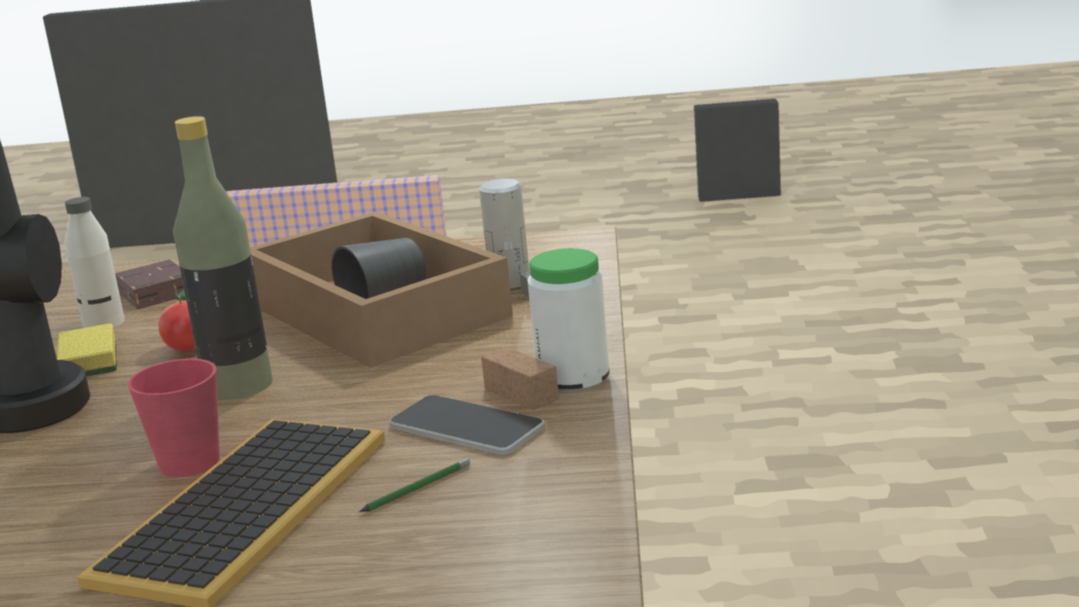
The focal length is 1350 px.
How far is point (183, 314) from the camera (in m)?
1.586
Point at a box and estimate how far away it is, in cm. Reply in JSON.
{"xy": [520, 377], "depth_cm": 137.8}
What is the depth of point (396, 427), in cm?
135.9
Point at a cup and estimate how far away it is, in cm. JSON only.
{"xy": [378, 266], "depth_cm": 162.8}
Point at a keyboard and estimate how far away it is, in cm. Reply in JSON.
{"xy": [232, 514], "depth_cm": 119.3}
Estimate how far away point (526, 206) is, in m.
4.624
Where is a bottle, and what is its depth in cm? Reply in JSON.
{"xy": [91, 266], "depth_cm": 167.6}
